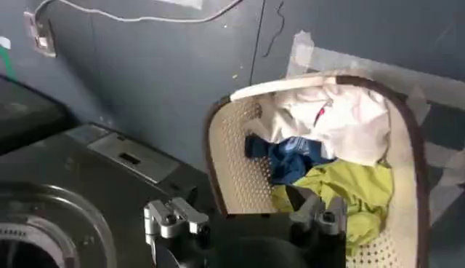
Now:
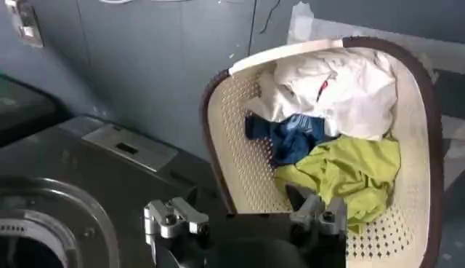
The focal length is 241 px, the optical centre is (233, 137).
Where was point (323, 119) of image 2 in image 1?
[320, 142]
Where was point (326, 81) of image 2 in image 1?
[323, 108]
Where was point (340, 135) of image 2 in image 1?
[336, 158]
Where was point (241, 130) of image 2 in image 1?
[241, 149]
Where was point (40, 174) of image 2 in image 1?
[44, 180]
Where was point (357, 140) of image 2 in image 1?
[352, 164]
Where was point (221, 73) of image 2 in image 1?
[223, 98]
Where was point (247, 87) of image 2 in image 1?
[248, 108]
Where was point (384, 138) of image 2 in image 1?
[379, 164]
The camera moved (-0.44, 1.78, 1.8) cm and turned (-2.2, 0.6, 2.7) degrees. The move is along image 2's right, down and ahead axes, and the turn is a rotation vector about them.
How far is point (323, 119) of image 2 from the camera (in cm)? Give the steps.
Match in image 1: (320, 142)
Lens distortion: small
With the camera's turn undone = (320, 142) rotated by (2.2, -0.6, -2.7) degrees = (317, 129)
Parallax in y = 129 - 119 = 10 px
Pixels from centre = 129 - 137 = -8 px
Depth = (focal length * move down - pixels from centre * move ahead) / parallax = (241 * 1.78 - (-8) * 1.8) / 10 = (428.98 - (-14.4)) / 10 = 443.38 / 10 = 44.3 cm
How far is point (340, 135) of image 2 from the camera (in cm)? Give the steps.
Match in image 1: (336, 158)
Lens distortion: small
With the camera's turn undone = (336, 158) rotated by (2.2, -0.6, -2.7) degrees = (333, 144)
Parallax in y = 144 - 135 = 9 px, too small to triangulate
Depth by eye: about 44.9 cm
